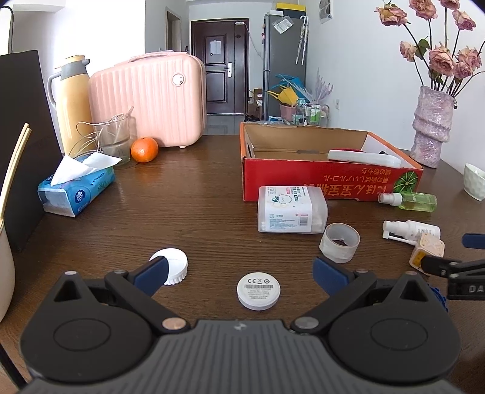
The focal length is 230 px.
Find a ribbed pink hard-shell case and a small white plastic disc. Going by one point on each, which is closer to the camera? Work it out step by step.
Ribbed pink hard-shell case: at (151, 97), depth ≈ 45.9 cm
Small white plastic disc: at (258, 291), depth ≈ 19.8 cm
Compare the depths: 19.8 < 45.9
Closer to the camera: small white plastic disc
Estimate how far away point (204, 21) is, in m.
3.456
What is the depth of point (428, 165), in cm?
51.5
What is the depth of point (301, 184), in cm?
32.2
